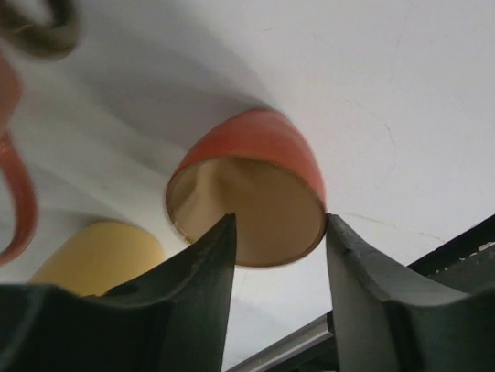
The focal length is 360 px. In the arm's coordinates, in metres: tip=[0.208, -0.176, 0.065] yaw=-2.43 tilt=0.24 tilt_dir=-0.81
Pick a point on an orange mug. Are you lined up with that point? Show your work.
Orange mug: at (251, 169)
Where the gripper would land: (282, 185)
Gap right in the picture ~ -0.016 m
Gap up in the picture ~ -0.002 m
Picture right, in the arm's axes = (cos(yaw), sin(yaw)) = (cos(-2.43), sin(-2.43)) = (-0.757, -0.653)
Picture up, in the arm's axes = (-sin(yaw), cos(yaw)) = (0.653, -0.757)
Move = gap right * picture right + gap up * picture up = -0.016 * (-0.757, -0.653) + (-0.002) * (0.653, -0.757) = (0.011, 0.012) m
Target = tip + move = (0.208, -0.176) + (0.011, 0.012) = (0.219, -0.164) m
Length of the move = sqrt(0.011**2 + 0.012**2) = 0.016 m
Lined up (within 0.02 m)? 0.016 < 0.02, so yes
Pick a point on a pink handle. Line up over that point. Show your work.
Pink handle: at (5, 154)
Where the gripper would land: (282, 185)
Gap right in the picture ~ -0.120 m
Gap up in the picture ~ 0.022 m
Picture right, in the arm's axes = (cos(yaw), sin(yaw)) = (cos(-2.43), sin(-2.43)) = (-0.757, -0.653)
Picture up, in the arm's axes = (-sin(yaw), cos(yaw)) = (0.653, -0.757)
Move = gap right * picture right + gap up * picture up = -0.120 * (-0.757, -0.653) + 0.022 * (0.653, -0.757) = (0.105, 0.062) m
Target = tip + move = (0.208, -0.176) + (0.105, 0.062) = (0.313, -0.114) m
Length of the move = sqrt(0.105**2 + 0.062**2) = 0.122 m
Already lined up (within 0.02 m)? 0.122 >= 0.02, so no
